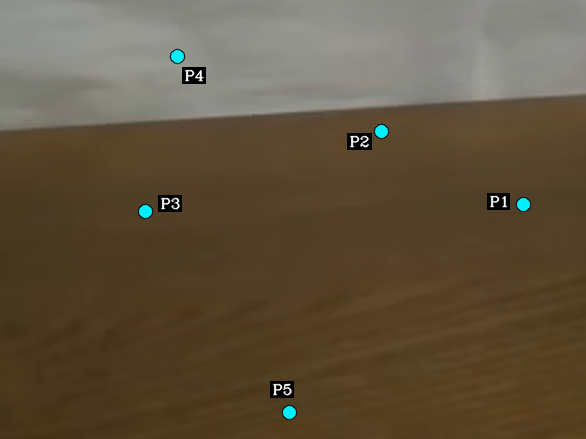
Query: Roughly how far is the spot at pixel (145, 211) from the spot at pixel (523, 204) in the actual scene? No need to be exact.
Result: The distance from the spot at pixel (145, 211) to the spot at pixel (523, 204) is 26 cm.
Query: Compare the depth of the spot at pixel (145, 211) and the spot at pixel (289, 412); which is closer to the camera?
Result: Between the spot at pixel (145, 211) and the spot at pixel (289, 412), the one that comes first in depth is the spot at pixel (289, 412).
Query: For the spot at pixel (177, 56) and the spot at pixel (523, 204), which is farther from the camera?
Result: Depth comparison of the spot at pixel (177, 56) and the spot at pixel (523, 204): the farther is the spot at pixel (177, 56).
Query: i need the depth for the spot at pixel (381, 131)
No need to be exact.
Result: Along the camera's viewing axis, the spot at pixel (381, 131) is 63 cm out.
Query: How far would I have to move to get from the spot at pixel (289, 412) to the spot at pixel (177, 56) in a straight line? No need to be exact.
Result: A straight line from the spot at pixel (289, 412) to the spot at pixel (177, 56) would be 37 cm long.
